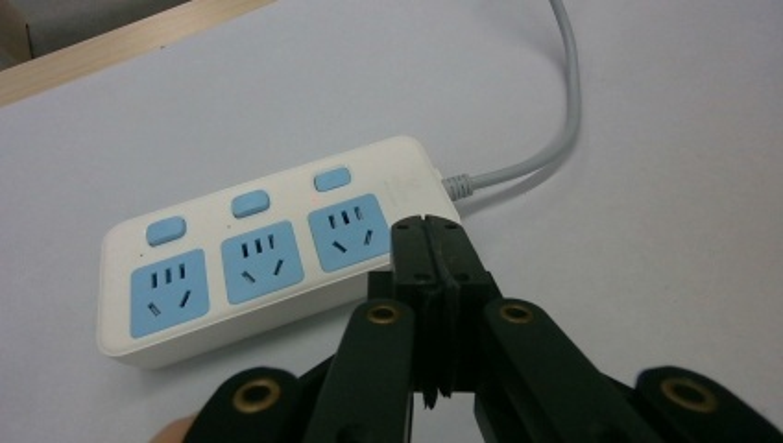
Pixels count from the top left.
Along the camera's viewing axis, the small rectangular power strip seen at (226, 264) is 7.1 inches out.
